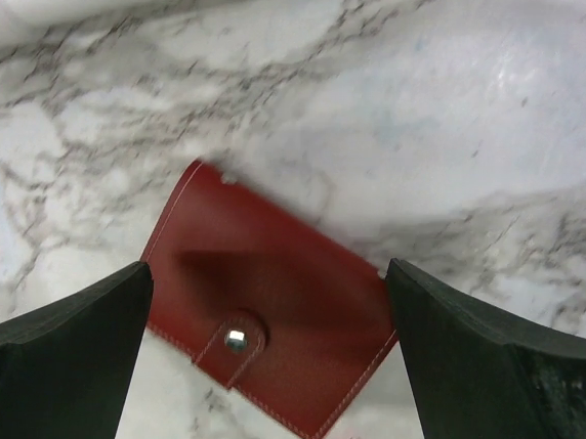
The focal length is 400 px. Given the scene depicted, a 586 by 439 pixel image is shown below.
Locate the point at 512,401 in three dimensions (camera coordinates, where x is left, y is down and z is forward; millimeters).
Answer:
(-37, 31, 69)

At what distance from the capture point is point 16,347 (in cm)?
7.4

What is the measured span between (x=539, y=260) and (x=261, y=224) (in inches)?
4.20

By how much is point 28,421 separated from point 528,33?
7.07 inches

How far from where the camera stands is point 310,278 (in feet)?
0.501

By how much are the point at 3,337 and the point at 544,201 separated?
17.0cm

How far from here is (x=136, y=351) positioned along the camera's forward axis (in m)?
0.132

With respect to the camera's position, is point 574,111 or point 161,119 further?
point 161,119

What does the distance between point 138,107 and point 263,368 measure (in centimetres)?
12.3

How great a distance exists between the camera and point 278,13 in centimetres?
15.5

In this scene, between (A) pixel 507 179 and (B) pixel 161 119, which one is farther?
(B) pixel 161 119

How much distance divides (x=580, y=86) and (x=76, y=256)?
22.5 centimetres

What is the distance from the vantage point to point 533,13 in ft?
0.452

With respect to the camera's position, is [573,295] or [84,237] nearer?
[573,295]

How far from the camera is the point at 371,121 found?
15.6 cm

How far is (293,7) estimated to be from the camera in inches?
6.02

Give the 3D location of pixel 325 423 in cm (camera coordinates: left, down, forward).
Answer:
(-1.3, 8.1, 16.0)

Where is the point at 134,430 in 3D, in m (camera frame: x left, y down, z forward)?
(0.085, 0.113, 0.213)

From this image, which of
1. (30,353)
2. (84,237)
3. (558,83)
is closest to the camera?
(30,353)

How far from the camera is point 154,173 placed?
0.180 m

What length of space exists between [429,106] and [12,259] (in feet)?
0.707

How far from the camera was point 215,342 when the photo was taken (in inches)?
6.27

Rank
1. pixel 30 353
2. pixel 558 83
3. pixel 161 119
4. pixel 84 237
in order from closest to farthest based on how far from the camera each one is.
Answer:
pixel 30 353, pixel 558 83, pixel 161 119, pixel 84 237
